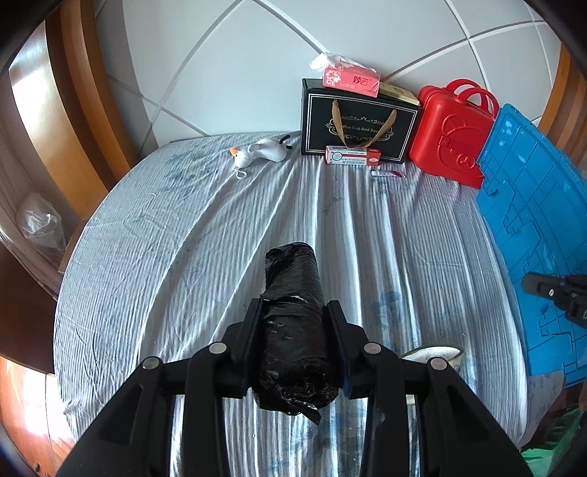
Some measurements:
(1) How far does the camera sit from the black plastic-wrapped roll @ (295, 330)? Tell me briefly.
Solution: About 95 millimetres.
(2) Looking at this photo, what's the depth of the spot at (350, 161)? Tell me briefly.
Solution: 518 millimetres, roughly.
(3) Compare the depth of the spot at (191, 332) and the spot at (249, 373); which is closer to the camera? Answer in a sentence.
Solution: I'd say the spot at (249, 373).
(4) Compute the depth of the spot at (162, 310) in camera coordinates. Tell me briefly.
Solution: 320 millimetres, roughly.
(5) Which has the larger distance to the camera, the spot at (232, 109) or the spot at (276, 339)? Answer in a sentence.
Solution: The spot at (232, 109) is the farther one.
